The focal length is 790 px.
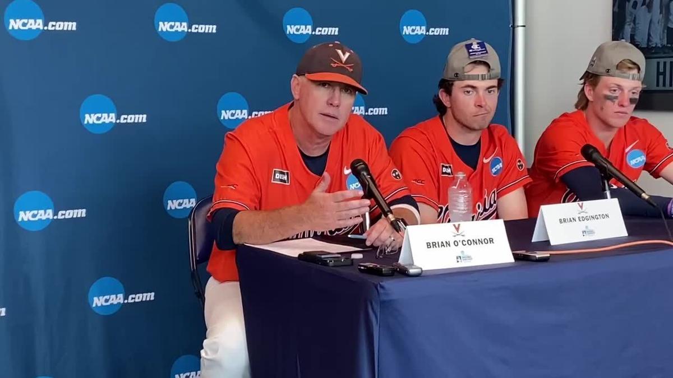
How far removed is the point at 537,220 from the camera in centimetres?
193

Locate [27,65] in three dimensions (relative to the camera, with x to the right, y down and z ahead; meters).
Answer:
(-1.05, -0.42, 2.69)

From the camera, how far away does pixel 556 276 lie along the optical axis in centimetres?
159

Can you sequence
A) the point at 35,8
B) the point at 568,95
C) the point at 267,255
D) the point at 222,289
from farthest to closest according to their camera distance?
1. the point at 568,95
2. the point at 35,8
3. the point at 222,289
4. the point at 267,255

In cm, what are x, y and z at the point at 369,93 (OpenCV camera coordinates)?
(14, -41, 337)

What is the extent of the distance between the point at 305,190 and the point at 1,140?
111 centimetres

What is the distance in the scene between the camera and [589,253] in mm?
1714

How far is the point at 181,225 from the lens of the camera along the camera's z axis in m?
3.01

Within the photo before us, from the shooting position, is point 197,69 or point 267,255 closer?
point 267,255

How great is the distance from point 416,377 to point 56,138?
1.79 metres

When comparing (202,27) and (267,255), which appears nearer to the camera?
(267,255)

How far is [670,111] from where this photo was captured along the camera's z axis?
10.5ft

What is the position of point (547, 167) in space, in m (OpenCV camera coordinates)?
(0.77, -0.08, 2.89)

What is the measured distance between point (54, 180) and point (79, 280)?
1.22 feet

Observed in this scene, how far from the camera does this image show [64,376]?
2834 mm

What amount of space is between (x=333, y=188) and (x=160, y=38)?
102cm

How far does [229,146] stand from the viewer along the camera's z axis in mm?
2258

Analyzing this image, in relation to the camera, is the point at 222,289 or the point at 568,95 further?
the point at 568,95

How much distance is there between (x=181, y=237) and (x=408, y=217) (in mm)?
1074

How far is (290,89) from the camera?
3.19 meters

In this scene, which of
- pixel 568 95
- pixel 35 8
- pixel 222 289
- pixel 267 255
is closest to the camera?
pixel 267 255

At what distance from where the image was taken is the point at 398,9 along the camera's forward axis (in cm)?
341

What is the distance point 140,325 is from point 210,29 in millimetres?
1146
